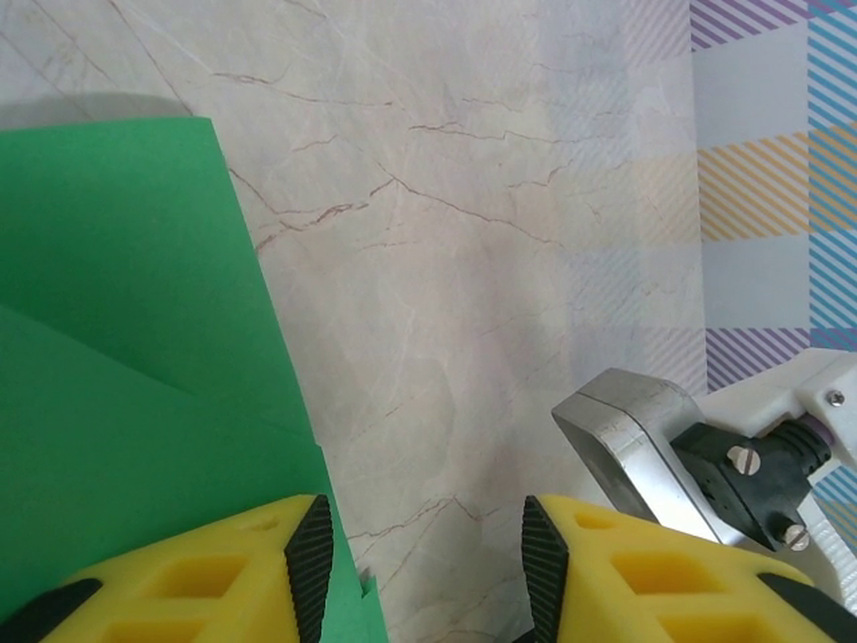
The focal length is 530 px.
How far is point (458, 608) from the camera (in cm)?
14.9
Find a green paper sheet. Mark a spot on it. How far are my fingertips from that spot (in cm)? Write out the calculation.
Where the fingertips would meet: at (425, 522), depth ≈ 9.3 cm
Green paper sheet: at (147, 375), depth ≈ 7.6 cm
Forward = object depth - fingertip depth = 7.6 - 9.3 = -1.7 cm
Right of the fingertips ≈ -4.0 cm
Down from the fingertips ≈ -2.8 cm
Total distance = √(forward² + right² + down²) = √((-1.7)² + (-4.0)² + (-2.8)²) = 5.2 cm
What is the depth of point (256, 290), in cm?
9.3
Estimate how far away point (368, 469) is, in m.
0.119
